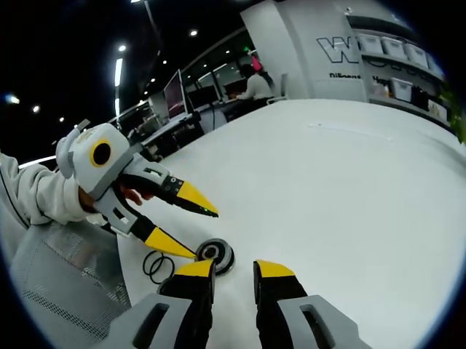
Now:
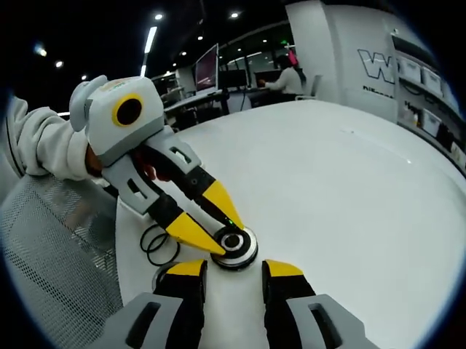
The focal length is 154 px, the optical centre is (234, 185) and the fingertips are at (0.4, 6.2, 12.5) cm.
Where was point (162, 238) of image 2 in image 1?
[160, 261]
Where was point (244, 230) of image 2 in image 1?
[219, 241]
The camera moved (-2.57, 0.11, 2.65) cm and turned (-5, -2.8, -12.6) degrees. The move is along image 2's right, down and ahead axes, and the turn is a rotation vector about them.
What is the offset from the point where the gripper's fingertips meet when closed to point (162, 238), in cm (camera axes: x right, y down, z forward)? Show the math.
Same point in image 1: (160, 261)
Lens distortion: too large to triangulate
Depth by eye ≈ 16.1 cm
Right of the camera ≈ -8.6 cm
Down from the camera ≈ 6.4 cm
From the fingertips = (right, down, depth) - fingertips = (-8.6, 6.4, 16.1) - (0.4, 6.2, 12.5) = (-9.0, 0.2, 3.6) cm
Is that point where the fingertips would close? no
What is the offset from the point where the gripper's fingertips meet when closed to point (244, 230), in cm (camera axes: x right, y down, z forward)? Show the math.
Same point in image 1: (219, 241)
Lens distortion: small
With the camera's turn undone = (219, 241) rotated by (5, 2.8, 12.6) degrees = (217, 222)
Parallax in x = 217 - 244 = -27 px
Pixels from centre = 217 - 234 = -17 px
Depth = (focal length · move right - pixels from centre · move ahead) / parallax = (154 · (-2.57) - (-17) · 2.65) / (-27) = (-395.78 - (-45.05)) / (-27) = -350.73 / (-27) = 13.0 cm
Right of the camera ≈ 0.8 cm
Down from the camera ≈ 4.0 cm
From the fingertips = (right, down, depth) - fingertips = (0.8, 4.0, 13.0) - (0.4, 6.2, 12.5) = (0.4, -2.2, 0.5) cm
Is that point where the fingertips would close? no
